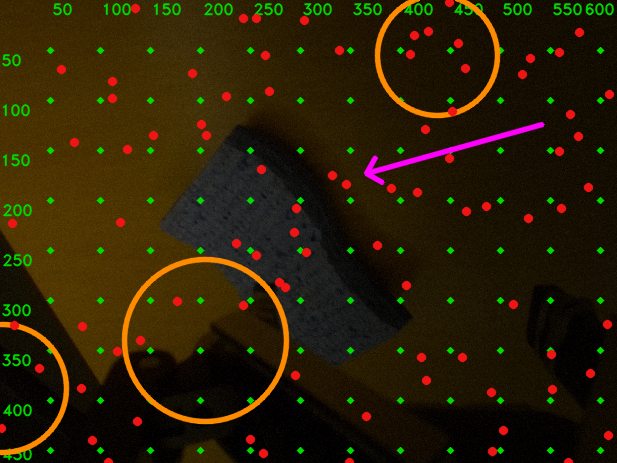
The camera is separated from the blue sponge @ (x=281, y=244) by 20cm.
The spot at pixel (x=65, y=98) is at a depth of 23cm.
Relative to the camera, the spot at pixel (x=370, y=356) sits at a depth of 25cm.
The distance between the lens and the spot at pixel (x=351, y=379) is 9cm.
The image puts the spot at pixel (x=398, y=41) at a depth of 17cm.
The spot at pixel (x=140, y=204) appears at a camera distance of 25cm.
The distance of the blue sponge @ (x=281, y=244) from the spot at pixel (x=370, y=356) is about 9cm.
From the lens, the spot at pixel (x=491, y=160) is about 18cm away.
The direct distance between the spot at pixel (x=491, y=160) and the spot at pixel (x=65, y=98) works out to 20cm.
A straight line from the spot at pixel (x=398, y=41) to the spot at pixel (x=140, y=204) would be 15cm long.
